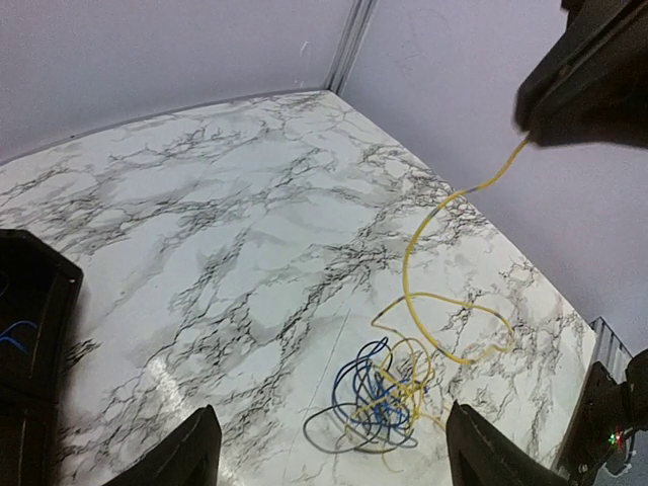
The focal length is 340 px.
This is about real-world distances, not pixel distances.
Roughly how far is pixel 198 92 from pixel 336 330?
45.9 centimetres

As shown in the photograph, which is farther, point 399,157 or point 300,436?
point 399,157

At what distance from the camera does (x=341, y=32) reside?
2.018 ft

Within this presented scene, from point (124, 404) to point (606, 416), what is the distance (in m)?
0.528

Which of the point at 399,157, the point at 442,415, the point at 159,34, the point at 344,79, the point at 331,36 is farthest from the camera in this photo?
the point at 344,79

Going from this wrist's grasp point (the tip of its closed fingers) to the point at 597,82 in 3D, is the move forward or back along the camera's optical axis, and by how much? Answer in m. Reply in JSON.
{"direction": "back", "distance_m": 0.038}

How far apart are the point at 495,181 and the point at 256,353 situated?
49.3cm

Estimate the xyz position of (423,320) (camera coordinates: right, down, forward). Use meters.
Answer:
(0.102, 0.077, 0.358)

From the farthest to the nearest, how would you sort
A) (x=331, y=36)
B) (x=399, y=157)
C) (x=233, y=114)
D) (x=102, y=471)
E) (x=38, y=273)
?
(x=331, y=36), (x=399, y=157), (x=233, y=114), (x=38, y=273), (x=102, y=471)

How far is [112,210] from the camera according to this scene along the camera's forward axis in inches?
12.94

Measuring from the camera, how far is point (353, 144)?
549mm

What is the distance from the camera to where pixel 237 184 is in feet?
1.343

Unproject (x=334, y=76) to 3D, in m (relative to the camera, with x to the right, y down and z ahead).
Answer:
(0.010, -0.382, 0.690)

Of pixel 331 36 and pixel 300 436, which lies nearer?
pixel 300 436

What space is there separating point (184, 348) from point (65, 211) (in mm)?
222

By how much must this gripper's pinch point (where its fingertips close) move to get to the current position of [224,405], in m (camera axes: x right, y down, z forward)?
(-0.086, 0.071, 0.153)

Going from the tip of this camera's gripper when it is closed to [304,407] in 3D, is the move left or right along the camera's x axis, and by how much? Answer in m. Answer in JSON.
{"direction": "left", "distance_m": 0.023}

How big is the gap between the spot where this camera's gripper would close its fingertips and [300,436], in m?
0.183

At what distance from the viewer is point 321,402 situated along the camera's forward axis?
27.1 centimetres

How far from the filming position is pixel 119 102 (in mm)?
423

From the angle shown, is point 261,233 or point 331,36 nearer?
point 261,233

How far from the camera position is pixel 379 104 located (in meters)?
0.668

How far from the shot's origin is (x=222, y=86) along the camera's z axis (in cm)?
53.7

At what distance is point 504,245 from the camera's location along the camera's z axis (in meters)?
0.500

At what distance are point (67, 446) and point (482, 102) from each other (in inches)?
27.45

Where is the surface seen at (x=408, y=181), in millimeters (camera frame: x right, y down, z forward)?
(124, -108, 526)

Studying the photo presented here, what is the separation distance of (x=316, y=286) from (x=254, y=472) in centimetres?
19.0
